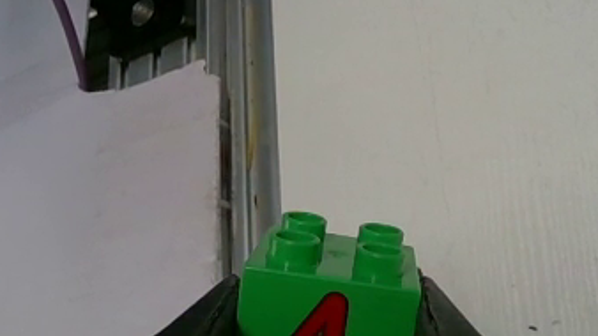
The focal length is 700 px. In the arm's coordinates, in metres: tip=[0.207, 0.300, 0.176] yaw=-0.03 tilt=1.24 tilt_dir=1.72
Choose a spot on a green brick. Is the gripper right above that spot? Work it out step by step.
Green brick: pixel (298, 274)
Going straight down, the gripper lands at: (330, 292)
Error right in the image ≈ 0.009 m, after correcting for the viewing angle (in raw pixels, the point is left of the landing spot)
Error up in the image ≈ -0.003 m
Image right, in the arm's axes = (cos(yaw), sin(yaw)) = (cos(-0.03), sin(-0.03)) = (1.000, -0.030)
Image up, in the arm's axes = (-sin(yaw), cos(yaw)) = (0.030, 1.000)
Move = error right * image right + error up * image up = 0.009 * (1.000, -0.030) + (-0.003) * (0.030, 1.000) = (0.009, -0.003) m
New position = tip + move = (0.207, 0.300) + (0.009, -0.003) = (0.216, 0.297) m
Distance to move = sqrt(0.009^2 + (-0.003)^2) = 0.009 m
Lined up (within 0.02 m)? 0.009 < 0.02, so yes
